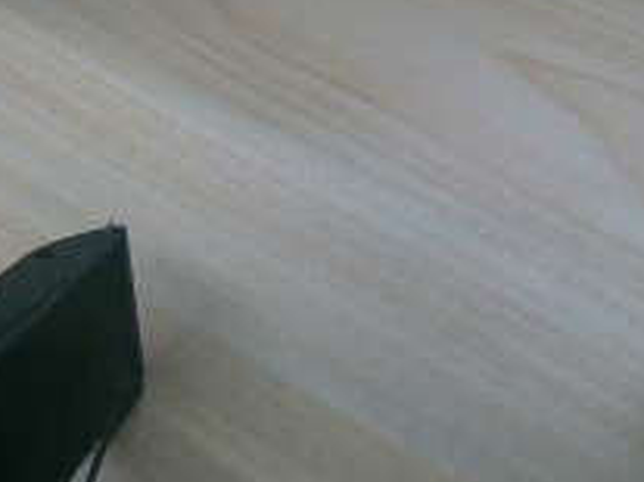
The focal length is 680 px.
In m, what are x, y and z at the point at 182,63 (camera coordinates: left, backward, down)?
(0.025, -0.126, -0.033)

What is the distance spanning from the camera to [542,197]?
0.352ft

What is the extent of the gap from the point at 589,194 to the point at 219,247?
6.0 centimetres

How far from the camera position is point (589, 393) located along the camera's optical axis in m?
0.094

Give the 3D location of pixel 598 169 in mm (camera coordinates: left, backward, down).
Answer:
(-46, -108, -12)

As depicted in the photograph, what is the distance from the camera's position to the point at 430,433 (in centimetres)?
9.4

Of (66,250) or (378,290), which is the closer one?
(66,250)

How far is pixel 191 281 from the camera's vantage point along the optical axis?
0.108 meters

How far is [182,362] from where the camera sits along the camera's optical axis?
4.04 inches

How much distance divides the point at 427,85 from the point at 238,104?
0.034 meters

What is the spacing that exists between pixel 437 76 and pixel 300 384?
0.059m

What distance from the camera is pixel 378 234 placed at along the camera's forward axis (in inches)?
4.24

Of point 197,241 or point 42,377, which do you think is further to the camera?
point 197,241

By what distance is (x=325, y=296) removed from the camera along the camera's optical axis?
10.4 centimetres

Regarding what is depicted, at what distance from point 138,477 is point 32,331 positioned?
0.132 ft

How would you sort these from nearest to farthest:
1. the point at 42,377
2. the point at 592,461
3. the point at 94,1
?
the point at 42,377
the point at 592,461
the point at 94,1

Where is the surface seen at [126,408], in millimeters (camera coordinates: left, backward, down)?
(26, -96, 23)

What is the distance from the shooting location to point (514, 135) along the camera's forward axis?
11.3cm

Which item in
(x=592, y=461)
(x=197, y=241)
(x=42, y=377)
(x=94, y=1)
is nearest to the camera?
(x=42, y=377)

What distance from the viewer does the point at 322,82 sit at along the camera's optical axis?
121 mm

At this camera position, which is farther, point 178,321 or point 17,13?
point 17,13

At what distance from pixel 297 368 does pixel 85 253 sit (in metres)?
0.038

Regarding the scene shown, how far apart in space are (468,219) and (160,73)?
62 mm
